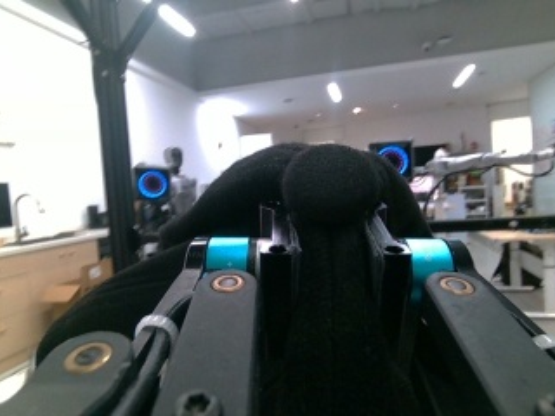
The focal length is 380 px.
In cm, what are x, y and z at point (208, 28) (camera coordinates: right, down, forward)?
(-100.8, -264.0, 552.9)

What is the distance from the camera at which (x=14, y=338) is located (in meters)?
2.756

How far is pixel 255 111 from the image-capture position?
673.3cm

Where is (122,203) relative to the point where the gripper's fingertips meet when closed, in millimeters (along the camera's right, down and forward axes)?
(-608, -24, 1339)

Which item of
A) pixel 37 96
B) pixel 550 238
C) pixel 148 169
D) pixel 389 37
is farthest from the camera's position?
pixel 389 37

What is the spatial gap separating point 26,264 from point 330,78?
14.906 feet

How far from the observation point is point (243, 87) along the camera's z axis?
5911mm

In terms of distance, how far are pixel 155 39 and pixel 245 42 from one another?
53.28 inches

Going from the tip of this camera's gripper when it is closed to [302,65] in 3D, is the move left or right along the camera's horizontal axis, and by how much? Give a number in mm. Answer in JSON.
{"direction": "right", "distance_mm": 364}

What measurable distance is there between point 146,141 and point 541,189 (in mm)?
5491

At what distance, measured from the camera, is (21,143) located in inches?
134.93

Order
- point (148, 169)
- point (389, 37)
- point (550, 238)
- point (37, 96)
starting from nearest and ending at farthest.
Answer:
1. point (148, 169)
2. point (550, 238)
3. point (37, 96)
4. point (389, 37)

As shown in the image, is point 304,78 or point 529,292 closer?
point 529,292

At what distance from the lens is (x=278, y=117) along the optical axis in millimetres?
6770

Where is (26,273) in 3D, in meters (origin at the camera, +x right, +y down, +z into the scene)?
(-1.933, 0.502, 2.909)

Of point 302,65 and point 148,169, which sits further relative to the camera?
point 302,65

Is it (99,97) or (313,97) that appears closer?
(99,97)

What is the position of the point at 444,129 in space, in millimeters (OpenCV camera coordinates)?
(2835, -1337, 6317)

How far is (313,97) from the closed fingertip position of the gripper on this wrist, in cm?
642.3

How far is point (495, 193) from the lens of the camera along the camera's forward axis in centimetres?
544.0

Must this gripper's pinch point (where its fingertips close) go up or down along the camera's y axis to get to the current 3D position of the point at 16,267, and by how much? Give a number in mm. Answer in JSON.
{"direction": "down", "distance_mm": 443}

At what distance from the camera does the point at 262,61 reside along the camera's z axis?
5770 millimetres

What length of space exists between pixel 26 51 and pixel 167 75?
206.5 cm

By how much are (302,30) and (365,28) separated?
35.94 inches

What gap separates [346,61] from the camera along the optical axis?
213.80 inches

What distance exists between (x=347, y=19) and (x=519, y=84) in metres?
3.119

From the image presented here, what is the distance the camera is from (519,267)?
362.3 centimetres
